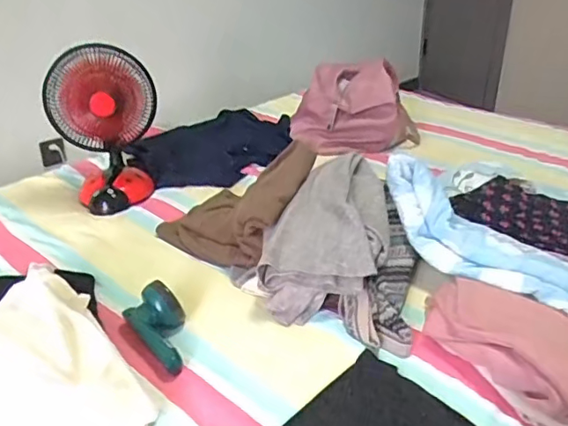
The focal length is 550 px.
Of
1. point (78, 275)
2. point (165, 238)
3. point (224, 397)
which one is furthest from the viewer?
point (165, 238)

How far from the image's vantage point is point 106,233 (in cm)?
104.4

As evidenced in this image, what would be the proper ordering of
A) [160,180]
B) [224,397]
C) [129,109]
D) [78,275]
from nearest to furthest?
[224,397], [78,275], [129,109], [160,180]

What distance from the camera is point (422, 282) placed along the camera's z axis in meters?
0.93

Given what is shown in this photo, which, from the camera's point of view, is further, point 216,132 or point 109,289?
point 216,132

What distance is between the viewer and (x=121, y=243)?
1.01m

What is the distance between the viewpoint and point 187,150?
1.35 metres

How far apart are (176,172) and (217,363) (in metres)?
0.67

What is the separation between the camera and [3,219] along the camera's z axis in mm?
1068

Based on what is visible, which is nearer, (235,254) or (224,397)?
(224,397)

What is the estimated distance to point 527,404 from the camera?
26.79 inches

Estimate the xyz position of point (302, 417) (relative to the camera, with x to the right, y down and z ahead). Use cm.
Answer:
(2.3, 25.5, 67.9)

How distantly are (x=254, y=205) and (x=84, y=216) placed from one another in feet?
1.33

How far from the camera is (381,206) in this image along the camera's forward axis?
3.040 feet

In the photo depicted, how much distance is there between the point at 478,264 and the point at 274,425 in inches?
16.45

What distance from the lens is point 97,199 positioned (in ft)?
3.68

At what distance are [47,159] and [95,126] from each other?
822 millimetres

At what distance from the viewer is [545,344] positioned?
2.279ft

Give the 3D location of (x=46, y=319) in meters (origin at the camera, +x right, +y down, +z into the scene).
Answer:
(-0.302, 0.136, 0.694)

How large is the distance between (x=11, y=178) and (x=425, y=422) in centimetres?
163.5

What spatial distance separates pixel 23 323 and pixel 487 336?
1.958 ft

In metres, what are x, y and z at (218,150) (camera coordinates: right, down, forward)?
(-0.163, -0.155, 1.368)

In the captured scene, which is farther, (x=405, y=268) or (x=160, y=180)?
(x=160, y=180)
